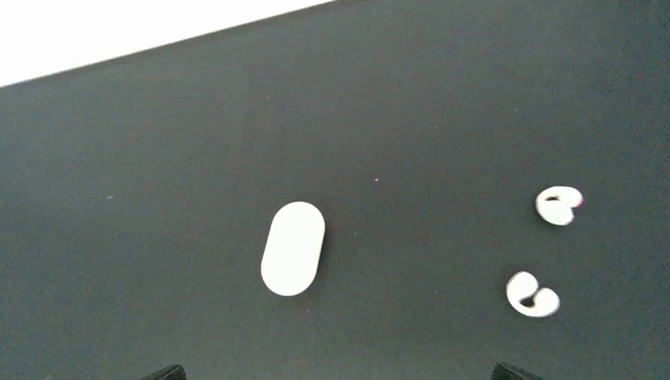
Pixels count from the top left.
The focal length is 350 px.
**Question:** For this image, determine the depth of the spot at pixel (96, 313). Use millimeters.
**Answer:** Roughly 269 millimeters.

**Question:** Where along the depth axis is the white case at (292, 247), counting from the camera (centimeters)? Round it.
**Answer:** Roughly 25 centimeters.

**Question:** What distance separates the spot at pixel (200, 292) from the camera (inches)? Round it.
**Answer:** Roughly 10 inches.

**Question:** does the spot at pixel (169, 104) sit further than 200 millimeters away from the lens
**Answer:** Yes.

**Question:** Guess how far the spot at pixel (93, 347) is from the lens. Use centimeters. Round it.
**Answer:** Roughly 26 centimeters.

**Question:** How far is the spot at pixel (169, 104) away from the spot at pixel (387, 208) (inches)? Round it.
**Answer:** Roughly 10 inches.

